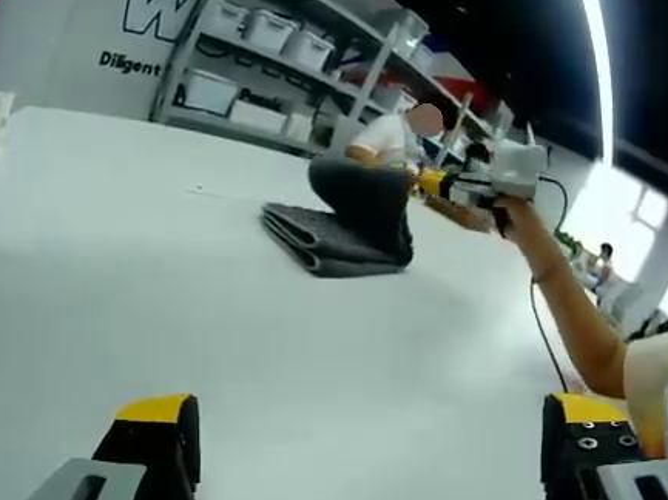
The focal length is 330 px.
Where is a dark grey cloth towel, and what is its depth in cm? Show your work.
Location: (360, 239)
Edges: (264, 222), (404, 213)
Span in the image = √((404 − 264)² + (222 − 213)²) = 140 px
Real span ≈ 20.1 cm
Distance = focal length × real span ÷ span in the image = 330 × 20.1 ÷ 140 = 47.4 cm
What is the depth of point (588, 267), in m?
3.19
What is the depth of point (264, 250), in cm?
38.2
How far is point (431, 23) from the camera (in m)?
3.32
